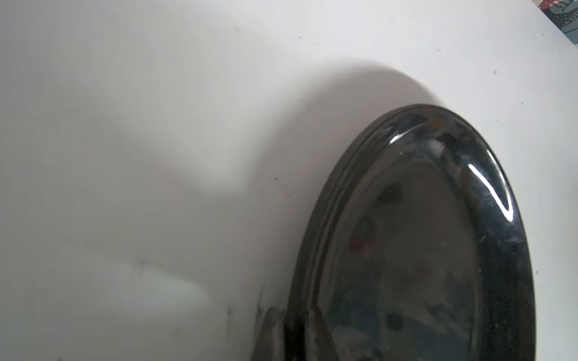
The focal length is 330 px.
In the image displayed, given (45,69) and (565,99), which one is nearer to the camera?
(45,69)

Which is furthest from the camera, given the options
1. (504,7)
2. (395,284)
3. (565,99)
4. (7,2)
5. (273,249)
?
(565,99)

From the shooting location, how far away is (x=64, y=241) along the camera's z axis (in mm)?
79

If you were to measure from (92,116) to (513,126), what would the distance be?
24.1cm

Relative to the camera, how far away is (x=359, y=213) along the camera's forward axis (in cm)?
12.3

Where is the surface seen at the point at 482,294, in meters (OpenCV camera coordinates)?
(0.096, 0.052, 0.169)

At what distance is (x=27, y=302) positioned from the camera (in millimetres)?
76

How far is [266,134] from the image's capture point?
0.110m

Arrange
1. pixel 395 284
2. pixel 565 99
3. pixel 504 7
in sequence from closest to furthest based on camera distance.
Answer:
pixel 395 284
pixel 504 7
pixel 565 99

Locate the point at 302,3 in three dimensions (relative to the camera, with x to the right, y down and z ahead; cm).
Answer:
(0.5, -6.4, 12.0)

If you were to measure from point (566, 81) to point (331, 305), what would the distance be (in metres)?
0.311

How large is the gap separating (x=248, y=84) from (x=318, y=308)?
69 millimetres

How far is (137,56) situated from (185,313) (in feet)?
0.221

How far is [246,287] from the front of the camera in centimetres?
10.5

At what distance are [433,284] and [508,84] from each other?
0.152 metres

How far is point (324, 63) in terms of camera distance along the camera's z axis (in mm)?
125

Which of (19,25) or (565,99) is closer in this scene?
(19,25)

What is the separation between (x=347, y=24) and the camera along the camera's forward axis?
13.3cm

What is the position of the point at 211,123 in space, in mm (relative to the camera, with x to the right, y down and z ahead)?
(-24, -17, 99)

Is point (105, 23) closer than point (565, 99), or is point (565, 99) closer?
point (105, 23)

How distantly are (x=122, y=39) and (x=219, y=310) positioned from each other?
76 mm

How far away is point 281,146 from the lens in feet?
0.371

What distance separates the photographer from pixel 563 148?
26.3cm
